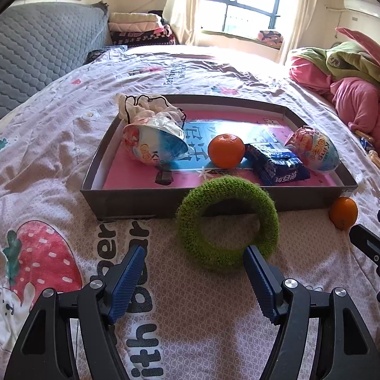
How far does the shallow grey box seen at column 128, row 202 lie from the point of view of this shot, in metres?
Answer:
0.139
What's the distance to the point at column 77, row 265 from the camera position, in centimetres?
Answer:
11.3
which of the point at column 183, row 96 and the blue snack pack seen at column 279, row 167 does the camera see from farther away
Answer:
point at column 183, row 96
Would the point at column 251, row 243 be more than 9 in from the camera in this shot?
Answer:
no
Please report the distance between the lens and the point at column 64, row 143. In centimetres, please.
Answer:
21.8
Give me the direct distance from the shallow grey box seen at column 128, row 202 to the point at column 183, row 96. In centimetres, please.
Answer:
23.4
